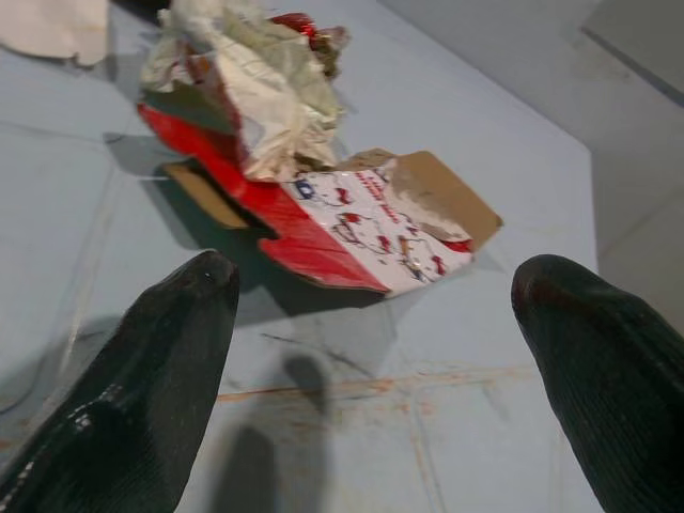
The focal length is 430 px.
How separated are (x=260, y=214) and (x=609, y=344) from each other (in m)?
0.124

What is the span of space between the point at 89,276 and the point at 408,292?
0.428 ft

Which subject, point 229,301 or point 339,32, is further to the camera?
point 339,32

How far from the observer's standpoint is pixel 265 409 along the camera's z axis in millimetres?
130

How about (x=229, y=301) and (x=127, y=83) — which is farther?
(x=127, y=83)

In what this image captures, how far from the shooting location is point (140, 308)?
0.232 ft

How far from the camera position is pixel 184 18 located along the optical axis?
17.7 cm

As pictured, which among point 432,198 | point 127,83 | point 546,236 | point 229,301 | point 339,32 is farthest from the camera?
point 546,236

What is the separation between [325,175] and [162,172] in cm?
8.1

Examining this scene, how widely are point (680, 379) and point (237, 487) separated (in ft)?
0.331

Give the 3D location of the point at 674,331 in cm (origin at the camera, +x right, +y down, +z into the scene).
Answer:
(5.1, 1.2, 6.6)

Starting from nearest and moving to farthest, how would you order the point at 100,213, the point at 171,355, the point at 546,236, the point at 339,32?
1. the point at 171,355
2. the point at 100,213
3. the point at 339,32
4. the point at 546,236

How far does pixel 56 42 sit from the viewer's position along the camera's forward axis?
7.57 inches

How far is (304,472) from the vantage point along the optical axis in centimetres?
12.3

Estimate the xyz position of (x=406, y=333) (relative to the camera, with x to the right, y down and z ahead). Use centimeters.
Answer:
(2.8, 3.4, 18.5)

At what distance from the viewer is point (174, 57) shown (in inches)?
8.09

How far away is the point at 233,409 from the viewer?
125 mm

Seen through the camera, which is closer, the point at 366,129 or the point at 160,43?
the point at 160,43

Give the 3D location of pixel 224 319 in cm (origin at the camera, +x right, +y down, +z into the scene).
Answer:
(-2.5, 1.4, 9.1)

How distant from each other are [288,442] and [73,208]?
0.105m

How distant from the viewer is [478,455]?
0.520ft

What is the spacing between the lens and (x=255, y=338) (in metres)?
0.145

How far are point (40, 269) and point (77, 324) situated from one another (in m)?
0.021
